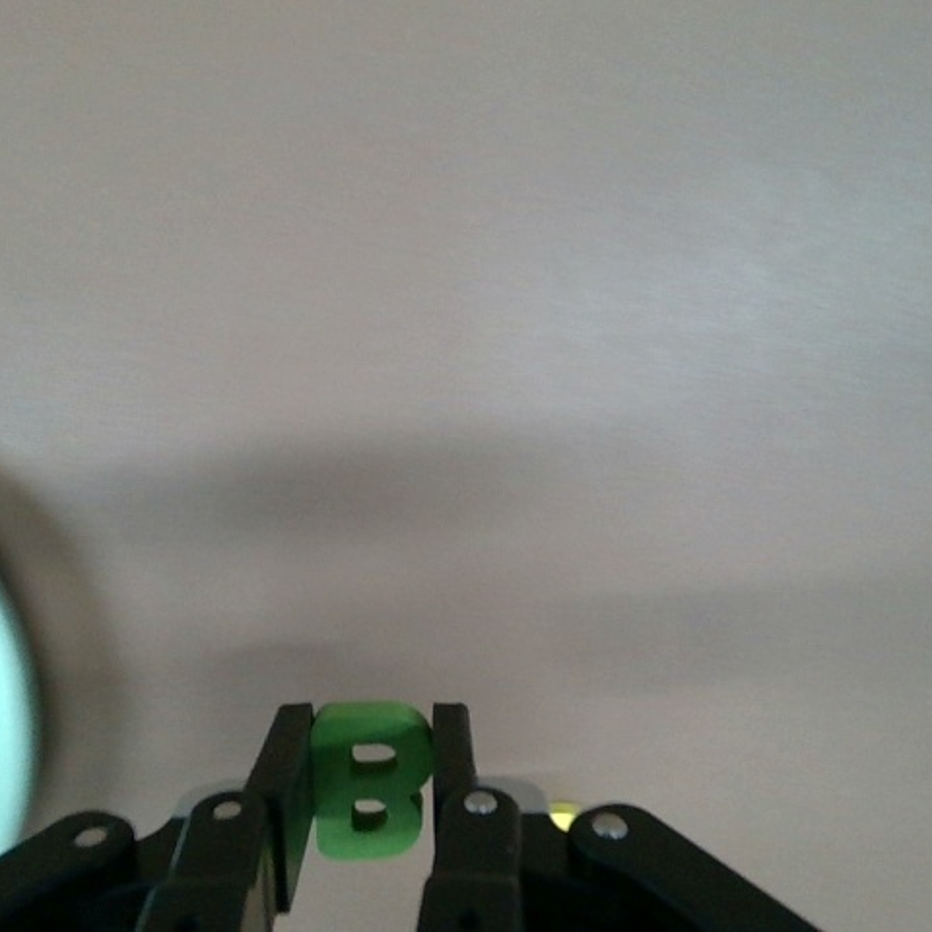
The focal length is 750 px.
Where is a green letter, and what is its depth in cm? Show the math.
Location: (367, 791)
Edges: (370, 703), (370, 857)
Size in pixels = 857 − 703 = 154 px
True size ≈ 3.3 cm
Depth = focal length × true size ÷ size in pixels = 750 × 3.3 ÷ 154 = 16.1 cm
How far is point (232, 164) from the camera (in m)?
0.234
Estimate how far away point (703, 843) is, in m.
0.241
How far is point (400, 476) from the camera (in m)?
0.239
